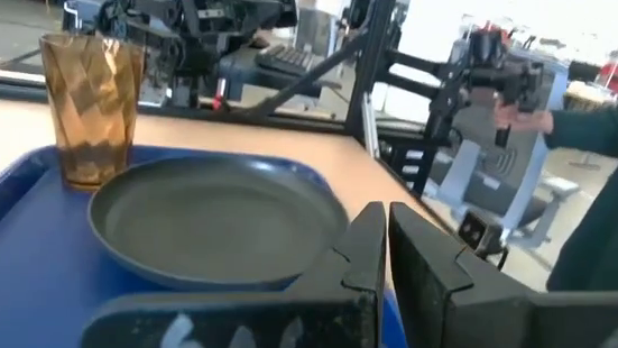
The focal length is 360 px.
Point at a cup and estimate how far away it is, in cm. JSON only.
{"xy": [93, 65], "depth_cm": 35.9}
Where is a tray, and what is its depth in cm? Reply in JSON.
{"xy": [57, 277], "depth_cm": 29.3}
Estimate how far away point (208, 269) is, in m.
0.327
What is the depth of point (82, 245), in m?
0.332
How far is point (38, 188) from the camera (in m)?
0.392
